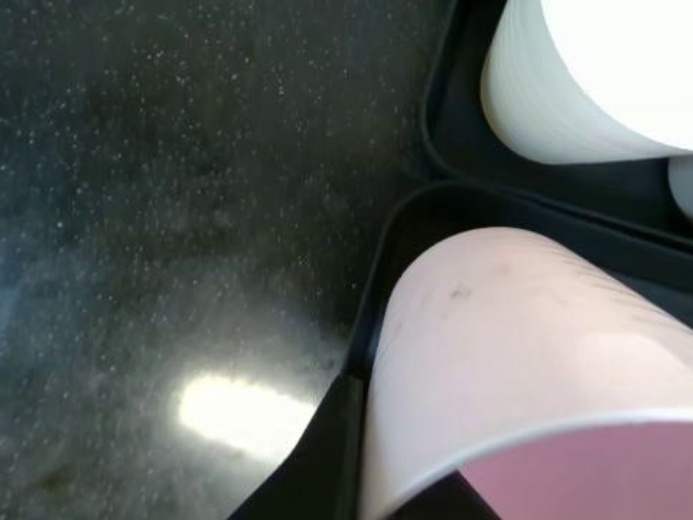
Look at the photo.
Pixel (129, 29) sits 19 cm from the camera.
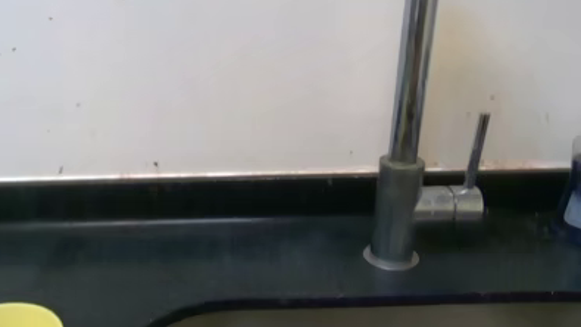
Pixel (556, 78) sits 50 cm from the camera.
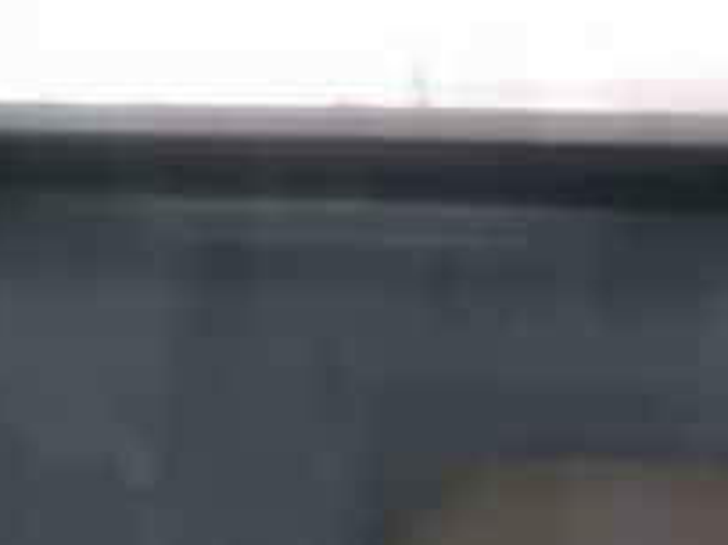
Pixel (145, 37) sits 53 cm from the camera.
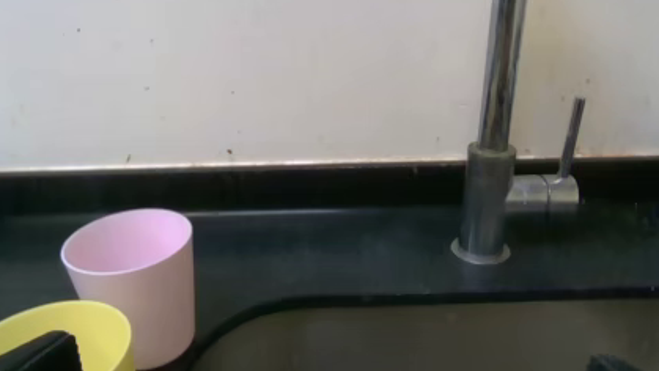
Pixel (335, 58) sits 46 cm from the camera.
